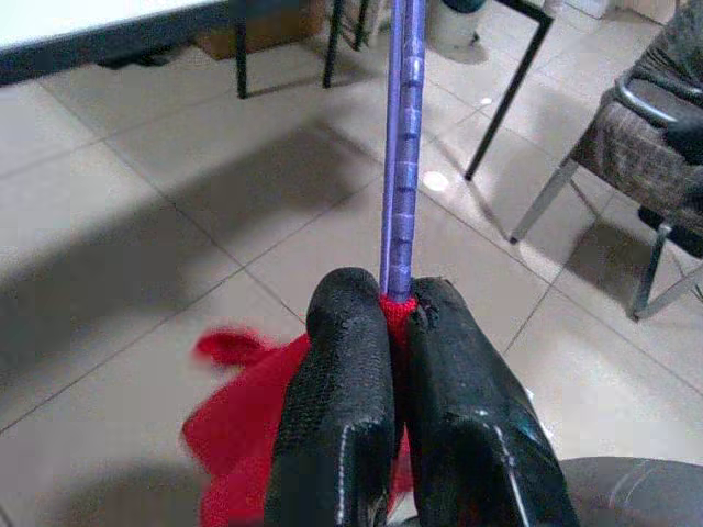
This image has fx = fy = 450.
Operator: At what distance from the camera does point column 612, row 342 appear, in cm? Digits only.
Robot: 111.1
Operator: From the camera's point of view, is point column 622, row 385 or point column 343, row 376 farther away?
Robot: point column 622, row 385
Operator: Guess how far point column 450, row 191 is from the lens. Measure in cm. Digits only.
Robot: 126.8
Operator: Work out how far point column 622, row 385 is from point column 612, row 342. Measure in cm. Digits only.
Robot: 11.3
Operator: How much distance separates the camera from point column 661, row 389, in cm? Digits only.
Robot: 107.6
